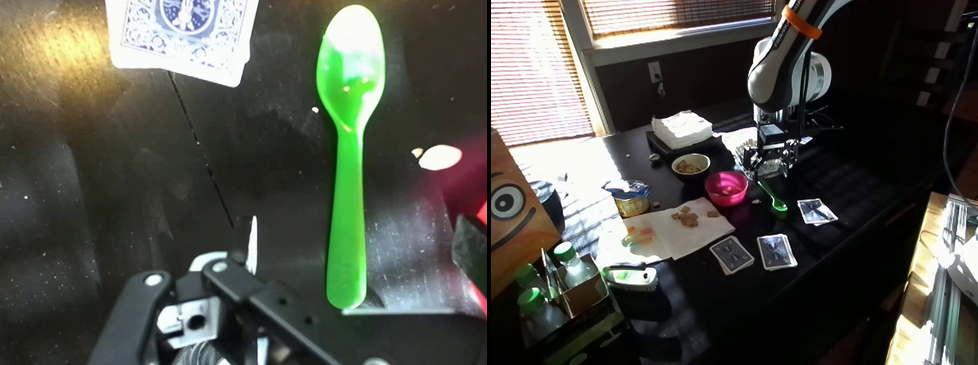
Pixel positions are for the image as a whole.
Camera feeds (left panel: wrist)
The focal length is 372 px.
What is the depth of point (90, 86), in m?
0.186
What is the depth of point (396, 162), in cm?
20.1
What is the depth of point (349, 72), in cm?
18.1
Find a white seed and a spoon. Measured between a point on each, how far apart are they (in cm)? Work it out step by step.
White seed: pixel (440, 157), depth ≈ 20.1 cm
Spoon: pixel (349, 151), depth ≈ 19.4 cm
Offset in the image plane ≈ 5.0 cm
Depth offset = 20.1 − 19.4 = 0.7 cm
Distance = √(offset in the image plane² + depth offset²) = √(5.0² + 0.7²) = 5.0 cm
